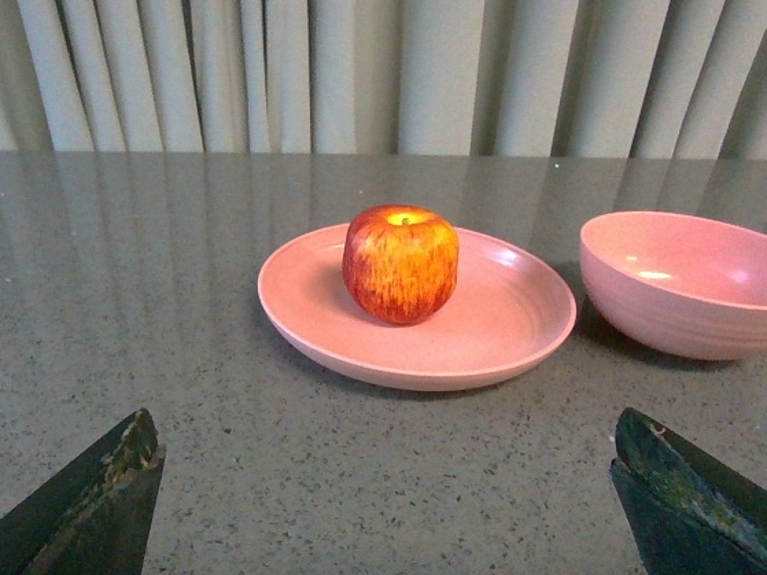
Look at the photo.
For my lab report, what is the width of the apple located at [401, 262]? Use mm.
66

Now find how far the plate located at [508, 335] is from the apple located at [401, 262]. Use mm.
83

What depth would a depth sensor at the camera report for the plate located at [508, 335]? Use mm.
329

